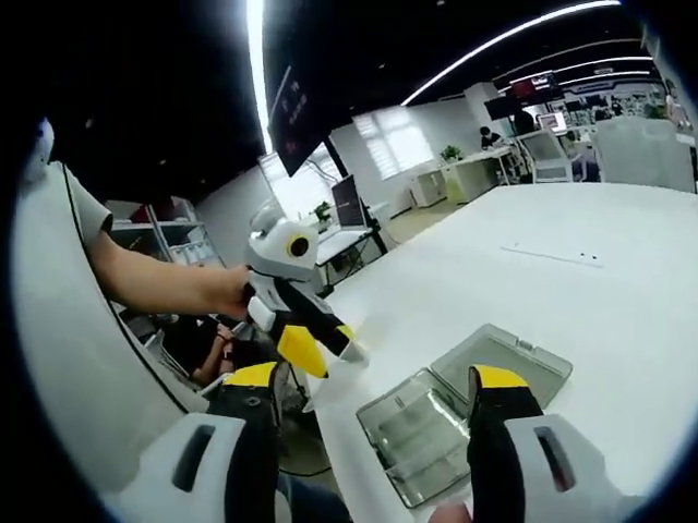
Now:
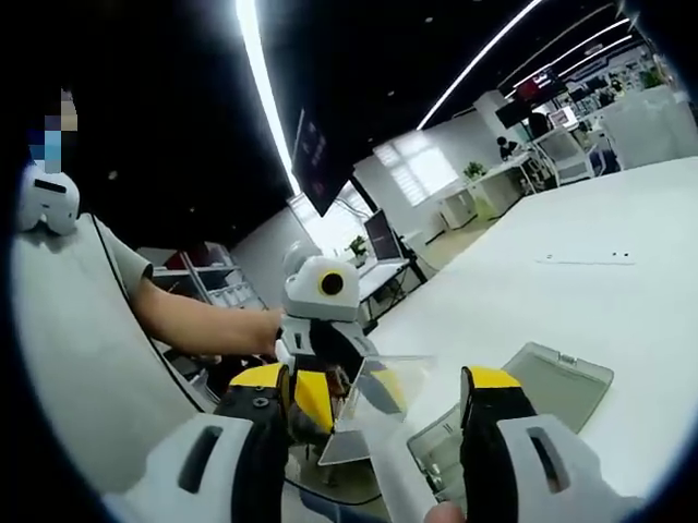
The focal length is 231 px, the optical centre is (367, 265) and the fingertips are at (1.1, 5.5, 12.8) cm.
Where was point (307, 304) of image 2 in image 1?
[275, 263]
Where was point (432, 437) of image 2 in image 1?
[382, 409]
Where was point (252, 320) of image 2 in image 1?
[211, 279]
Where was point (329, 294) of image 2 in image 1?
[295, 256]
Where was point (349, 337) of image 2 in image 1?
[311, 299]
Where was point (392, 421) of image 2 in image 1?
[340, 388]
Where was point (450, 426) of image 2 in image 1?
[401, 399]
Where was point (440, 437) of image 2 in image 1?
[391, 410]
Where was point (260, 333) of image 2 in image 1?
[219, 293]
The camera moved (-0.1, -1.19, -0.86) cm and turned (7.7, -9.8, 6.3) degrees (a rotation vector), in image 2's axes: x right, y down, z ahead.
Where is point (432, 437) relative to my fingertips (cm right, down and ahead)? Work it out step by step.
In image 1: (382, 409)
Lens distortion: too large to triangulate
Depth by eye ≈ 24.6 cm
Right of the camera ≈ 9.1 cm
Down from the camera ≈ 24.2 cm
Offset = (right, down, depth) - fingertips = (9.1, 24.2, 24.6) - (1.1, 5.5, 12.8) = (8.0, 18.7, 11.8) cm
Between the fingers? no
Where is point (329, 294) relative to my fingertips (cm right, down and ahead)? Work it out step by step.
In image 1: (295, 256)
Lens distortion: too large to triangulate
Depth by eye ≈ 22.4 cm
Right of the camera = (x - centre x) × depth / focal length = (329 - 367) × 22.4 / 231 = -3.7 cm
Down from the camera = (y - centre y) × depth / focal length = (294 - 265) × 22.4 / 231 = 2.8 cm
Offset = (right, down, depth) - fingertips = (-3.7, 2.8, 22.4) - (1.1, 5.5, 12.8) = (-4.8, -2.7, 9.6) cm
Between the fingers? no
